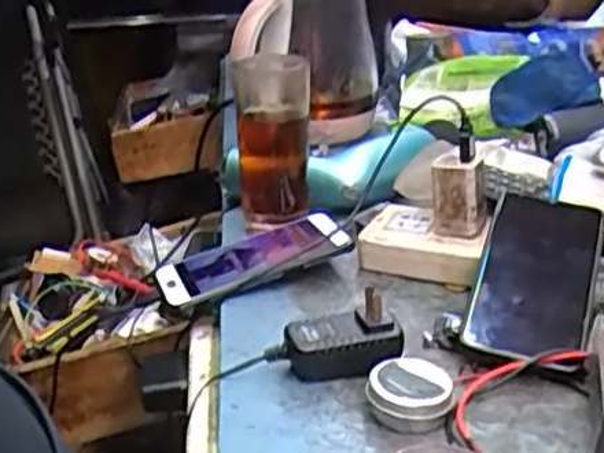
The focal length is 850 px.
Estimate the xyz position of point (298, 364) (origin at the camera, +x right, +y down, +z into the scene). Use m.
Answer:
(-0.002, 0.089, 0.545)

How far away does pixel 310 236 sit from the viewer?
70.6cm

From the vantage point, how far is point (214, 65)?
157.0 centimetres

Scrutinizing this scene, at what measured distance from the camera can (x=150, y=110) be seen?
162.4 centimetres

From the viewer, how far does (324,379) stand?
54.1 cm

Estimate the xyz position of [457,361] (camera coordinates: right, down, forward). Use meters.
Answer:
(0.101, 0.088, 0.558)

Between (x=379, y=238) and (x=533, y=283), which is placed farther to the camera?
(x=379, y=238)

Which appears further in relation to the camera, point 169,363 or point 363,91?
point 363,91

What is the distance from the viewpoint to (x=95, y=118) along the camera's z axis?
6.685 feet

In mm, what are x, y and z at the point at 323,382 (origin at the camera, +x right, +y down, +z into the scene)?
(13, 99, 540)

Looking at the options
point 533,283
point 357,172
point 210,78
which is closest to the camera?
point 533,283

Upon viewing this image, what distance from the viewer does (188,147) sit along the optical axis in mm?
1545

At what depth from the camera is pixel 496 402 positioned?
0.53 metres

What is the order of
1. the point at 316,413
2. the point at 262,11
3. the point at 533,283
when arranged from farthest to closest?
the point at 262,11 > the point at 533,283 > the point at 316,413

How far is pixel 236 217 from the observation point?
79.5 cm

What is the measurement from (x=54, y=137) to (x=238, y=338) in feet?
5.12

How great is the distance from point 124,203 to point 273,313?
5.007ft

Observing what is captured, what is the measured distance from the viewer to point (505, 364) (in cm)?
54.8

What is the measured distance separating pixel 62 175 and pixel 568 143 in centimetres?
149.1

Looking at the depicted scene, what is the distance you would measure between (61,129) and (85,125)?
6.1 centimetres

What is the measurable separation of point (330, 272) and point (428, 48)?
1.647 ft

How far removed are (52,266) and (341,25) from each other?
1.502ft

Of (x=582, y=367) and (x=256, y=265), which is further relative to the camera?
(x=256, y=265)
